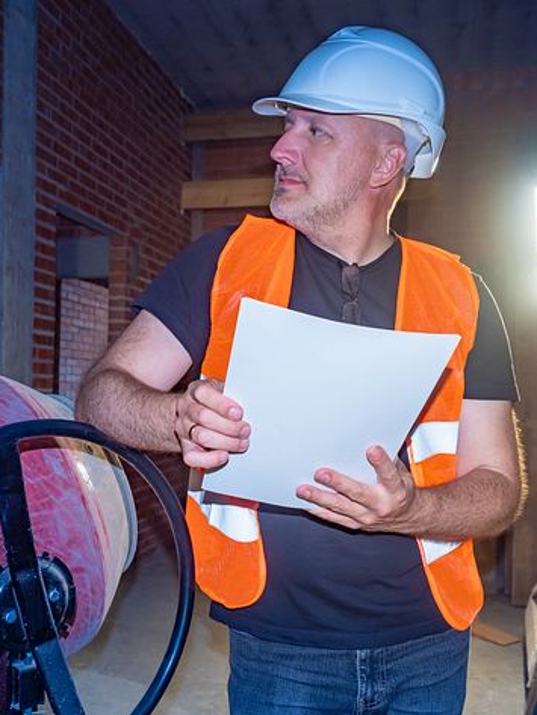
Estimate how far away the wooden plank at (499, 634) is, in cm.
474.6
